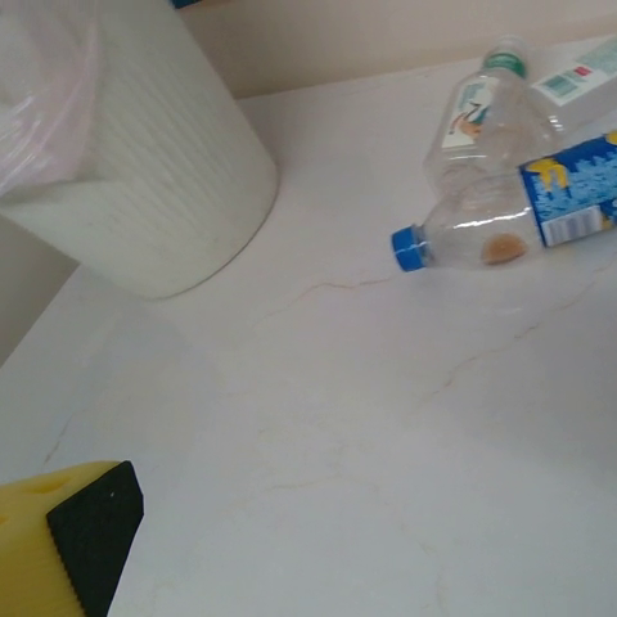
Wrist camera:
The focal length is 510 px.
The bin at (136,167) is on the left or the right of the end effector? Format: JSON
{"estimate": "left"}

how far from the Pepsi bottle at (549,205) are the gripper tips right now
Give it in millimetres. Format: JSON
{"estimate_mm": 249}

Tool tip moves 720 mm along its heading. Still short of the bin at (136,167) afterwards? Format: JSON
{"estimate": false}

